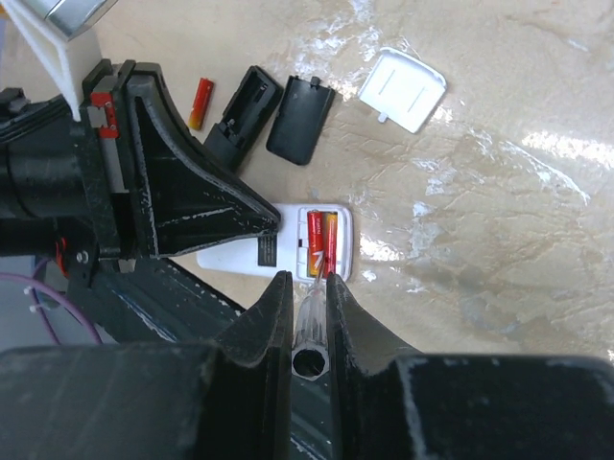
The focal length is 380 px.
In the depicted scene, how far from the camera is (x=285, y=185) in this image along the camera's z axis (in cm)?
28.2

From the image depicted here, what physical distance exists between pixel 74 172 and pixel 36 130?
0.95 inches

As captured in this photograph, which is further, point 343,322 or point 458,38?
point 458,38

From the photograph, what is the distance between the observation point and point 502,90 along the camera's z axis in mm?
203

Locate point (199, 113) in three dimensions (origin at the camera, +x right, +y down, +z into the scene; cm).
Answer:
(-9.8, -10.4, 31.8)

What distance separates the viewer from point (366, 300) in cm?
25.0

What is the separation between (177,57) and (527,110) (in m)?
0.29

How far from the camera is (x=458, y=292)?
219 millimetres

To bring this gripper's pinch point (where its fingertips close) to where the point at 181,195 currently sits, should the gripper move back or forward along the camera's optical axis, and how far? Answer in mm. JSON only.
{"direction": "forward", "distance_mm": 64}

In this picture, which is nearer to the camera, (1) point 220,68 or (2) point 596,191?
(2) point 596,191

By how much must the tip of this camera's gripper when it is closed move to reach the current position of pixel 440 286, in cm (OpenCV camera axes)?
(7.7, 1.2, 7.5)

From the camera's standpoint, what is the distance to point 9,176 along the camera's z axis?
0.17 m

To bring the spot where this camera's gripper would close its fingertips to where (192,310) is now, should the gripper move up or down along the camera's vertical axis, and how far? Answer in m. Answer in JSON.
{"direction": "down", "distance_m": 0.048}

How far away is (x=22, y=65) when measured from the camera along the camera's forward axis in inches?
19.88

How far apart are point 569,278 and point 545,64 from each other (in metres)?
0.11

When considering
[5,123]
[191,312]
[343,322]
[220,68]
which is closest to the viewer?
[343,322]

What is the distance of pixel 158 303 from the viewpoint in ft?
1.18

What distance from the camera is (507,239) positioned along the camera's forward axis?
205mm

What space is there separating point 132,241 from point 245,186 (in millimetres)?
73

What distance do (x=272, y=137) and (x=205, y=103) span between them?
83mm

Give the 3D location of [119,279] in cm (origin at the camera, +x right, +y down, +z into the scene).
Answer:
(-20.4, 4.6, 39.2)

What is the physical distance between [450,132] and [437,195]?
3.7 cm

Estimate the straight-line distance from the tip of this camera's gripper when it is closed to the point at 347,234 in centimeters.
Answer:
10.2

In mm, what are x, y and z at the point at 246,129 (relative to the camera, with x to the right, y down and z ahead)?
(-53, -81, 290)

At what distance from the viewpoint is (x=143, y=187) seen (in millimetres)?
194

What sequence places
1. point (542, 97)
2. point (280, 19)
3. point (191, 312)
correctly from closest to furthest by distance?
point (542, 97), point (280, 19), point (191, 312)
